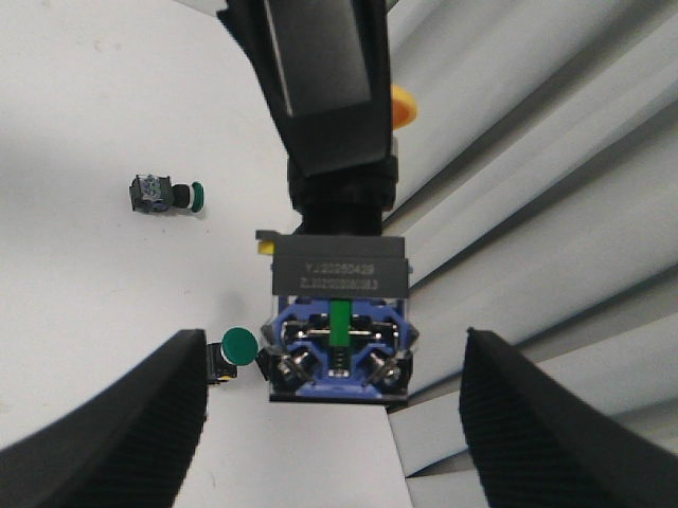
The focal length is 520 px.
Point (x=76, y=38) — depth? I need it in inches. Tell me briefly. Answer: It's about 26.4 inches away.
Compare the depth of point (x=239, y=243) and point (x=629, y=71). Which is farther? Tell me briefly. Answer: Probably point (x=239, y=243).
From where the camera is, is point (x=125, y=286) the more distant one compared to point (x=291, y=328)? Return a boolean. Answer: True
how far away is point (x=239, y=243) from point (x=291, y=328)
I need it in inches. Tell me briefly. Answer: It comes to 22.4 inches.
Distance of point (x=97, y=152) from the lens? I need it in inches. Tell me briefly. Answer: Point (x=97, y=152) sits about 24.0 inches away.
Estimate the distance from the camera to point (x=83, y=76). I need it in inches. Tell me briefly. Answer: I'd say 25.6 inches.
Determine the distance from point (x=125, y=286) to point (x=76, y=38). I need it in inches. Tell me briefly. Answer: Close to 13.6 inches.
